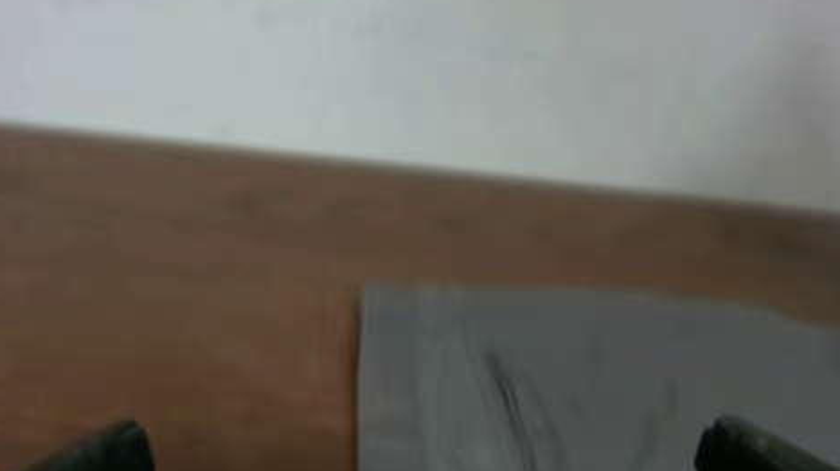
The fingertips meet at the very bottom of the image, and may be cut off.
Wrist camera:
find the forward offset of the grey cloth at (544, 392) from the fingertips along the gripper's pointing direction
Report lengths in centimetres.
Still 26.0 cm.
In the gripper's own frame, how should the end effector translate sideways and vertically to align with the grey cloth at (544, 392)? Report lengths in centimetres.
It's 8.5 cm right and 21.0 cm down.
